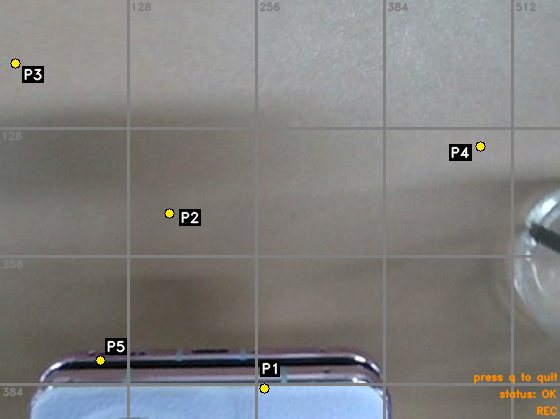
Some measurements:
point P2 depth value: 22.5 centimetres
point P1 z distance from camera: 12.3 centimetres
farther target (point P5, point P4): point P4
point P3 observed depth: 21.3 centimetres
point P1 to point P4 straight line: 13.9 centimetres
